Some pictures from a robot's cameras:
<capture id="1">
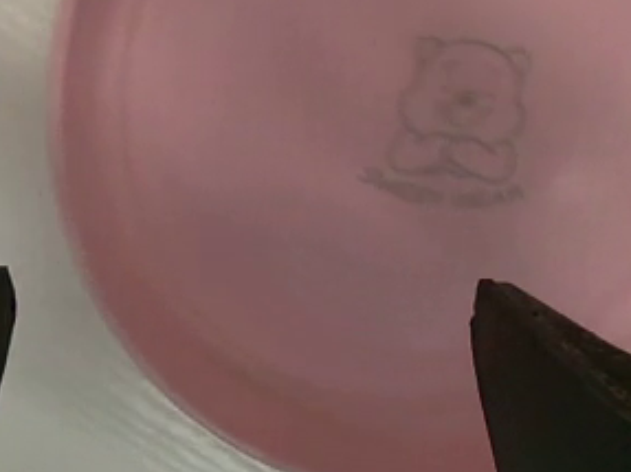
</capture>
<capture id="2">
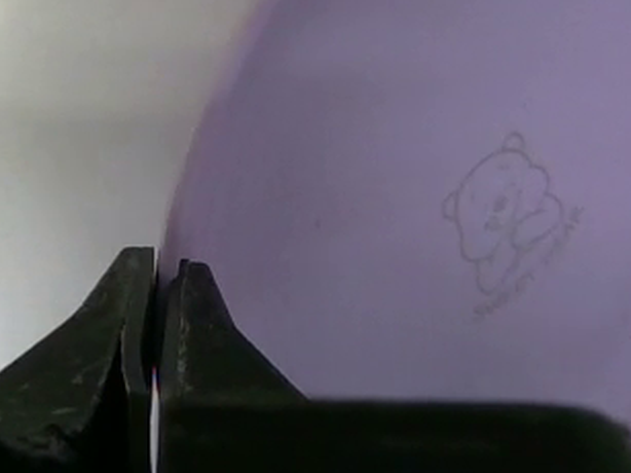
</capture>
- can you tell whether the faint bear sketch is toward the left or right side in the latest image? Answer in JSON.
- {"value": "right"}
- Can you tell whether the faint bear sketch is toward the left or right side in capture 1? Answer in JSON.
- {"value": "right"}
